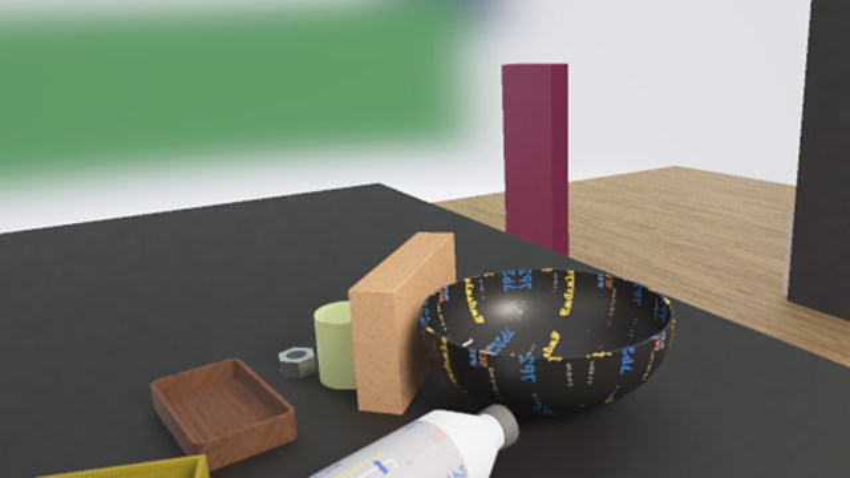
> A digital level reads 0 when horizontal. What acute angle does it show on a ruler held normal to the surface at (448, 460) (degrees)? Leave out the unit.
38
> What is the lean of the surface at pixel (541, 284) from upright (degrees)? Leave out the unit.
8
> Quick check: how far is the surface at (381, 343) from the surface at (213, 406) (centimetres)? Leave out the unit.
16.5
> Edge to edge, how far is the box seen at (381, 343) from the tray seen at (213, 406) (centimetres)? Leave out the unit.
5.8
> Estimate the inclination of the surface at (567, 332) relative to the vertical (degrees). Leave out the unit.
48
